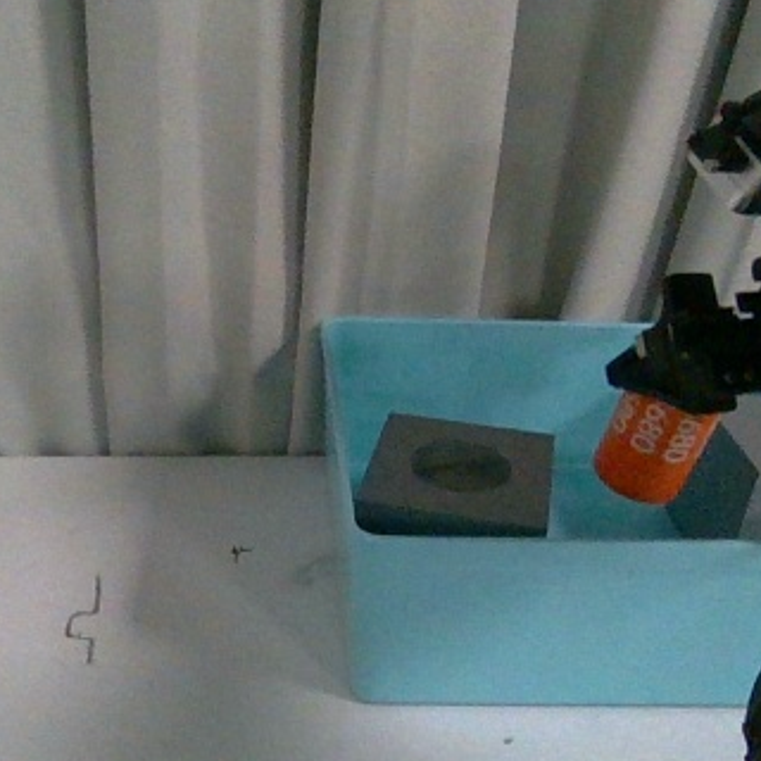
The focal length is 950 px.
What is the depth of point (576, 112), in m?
0.53
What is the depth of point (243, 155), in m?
0.53
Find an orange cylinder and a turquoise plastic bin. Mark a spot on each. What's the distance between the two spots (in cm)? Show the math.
Orange cylinder: pixel (650, 450), depth: about 42.4 cm
Turquoise plastic bin: pixel (702, 617), depth: about 41.6 cm
Offset across the image: about 7.6 cm
Depth offset = 42.4 - 41.6 = 0.8 cm
Straight-line distance = sqrt(offset across the image^2 + depth offset^2) = sqrt(7.6^2 + 0.8^2) = 7.6 cm
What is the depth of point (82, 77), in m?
0.51
